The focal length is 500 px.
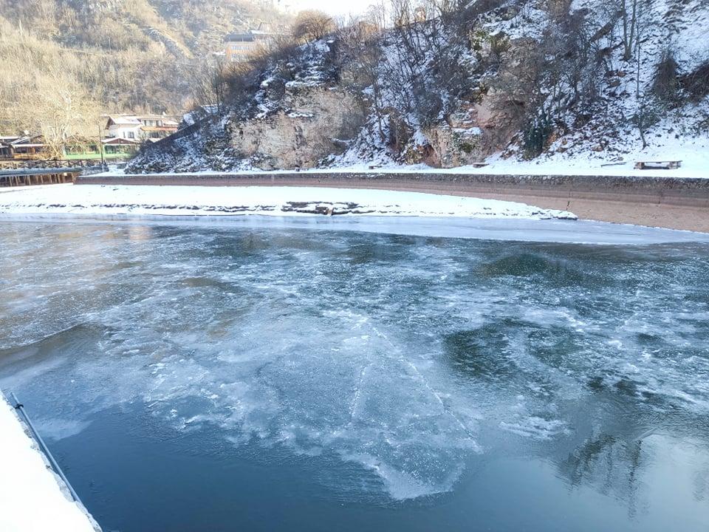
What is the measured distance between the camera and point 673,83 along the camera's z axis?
25000 mm

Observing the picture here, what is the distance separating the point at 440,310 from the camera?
10.5 metres

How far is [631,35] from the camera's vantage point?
26875 millimetres

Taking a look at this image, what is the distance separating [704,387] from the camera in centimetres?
688

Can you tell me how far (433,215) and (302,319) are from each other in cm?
1557

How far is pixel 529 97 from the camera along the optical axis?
29141 mm

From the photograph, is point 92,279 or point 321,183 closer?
point 92,279

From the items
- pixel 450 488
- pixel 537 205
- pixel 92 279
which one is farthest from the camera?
pixel 537 205

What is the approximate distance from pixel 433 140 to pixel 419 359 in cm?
2517

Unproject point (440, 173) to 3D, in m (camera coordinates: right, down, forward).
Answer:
(4.70, -5.06, 27.44)

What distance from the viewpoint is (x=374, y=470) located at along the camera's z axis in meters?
5.27

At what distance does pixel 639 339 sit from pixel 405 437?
5.13 metres

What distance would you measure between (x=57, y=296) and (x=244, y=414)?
8.26m

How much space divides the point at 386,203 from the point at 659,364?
20.0 meters

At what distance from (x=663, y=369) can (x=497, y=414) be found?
117 inches

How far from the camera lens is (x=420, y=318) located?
1005 centimetres

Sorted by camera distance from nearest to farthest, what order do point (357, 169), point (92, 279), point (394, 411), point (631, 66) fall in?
1. point (394, 411)
2. point (92, 279)
3. point (631, 66)
4. point (357, 169)

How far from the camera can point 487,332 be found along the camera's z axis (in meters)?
9.12

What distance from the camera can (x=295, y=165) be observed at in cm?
4012

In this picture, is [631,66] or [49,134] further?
[49,134]

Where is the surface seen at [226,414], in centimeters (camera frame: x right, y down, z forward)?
(-164, 190, 643)

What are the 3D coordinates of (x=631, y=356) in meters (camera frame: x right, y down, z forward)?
(4.35, 1.42, 7.90)

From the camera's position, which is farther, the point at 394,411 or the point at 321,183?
the point at 321,183
